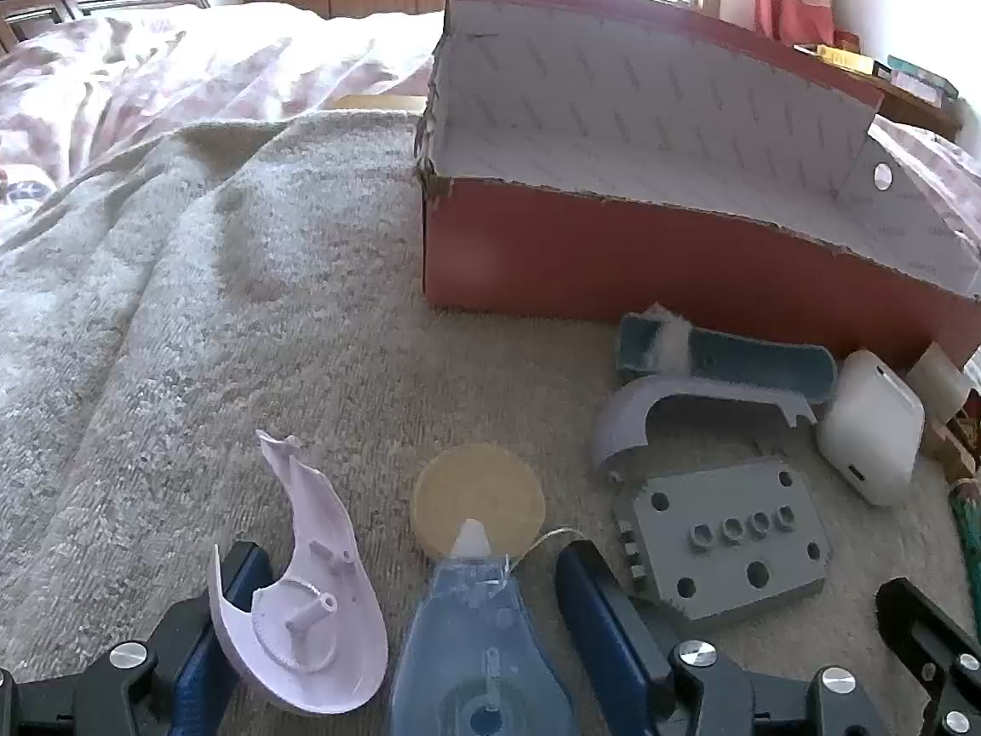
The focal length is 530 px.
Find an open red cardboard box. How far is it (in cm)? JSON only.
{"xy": [672, 269], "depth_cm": 14.1}
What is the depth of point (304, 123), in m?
0.270
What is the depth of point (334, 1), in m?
1.733
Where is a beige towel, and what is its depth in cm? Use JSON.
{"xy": [161, 354], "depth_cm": 15.0}
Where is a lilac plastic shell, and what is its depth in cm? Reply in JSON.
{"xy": [314, 635], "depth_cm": 9.4}
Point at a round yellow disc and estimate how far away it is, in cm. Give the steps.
Location: (480, 499)
Edges: (410, 503), (544, 497)
Apparent size = √((544 - 410)² + (503 - 497)²) = 134 px
Actual size ≈ 3.1 cm
Depth = focal length · actual size / apparent size = 530 · 3.1 / 134 = 12.3 cm
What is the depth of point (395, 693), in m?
0.091
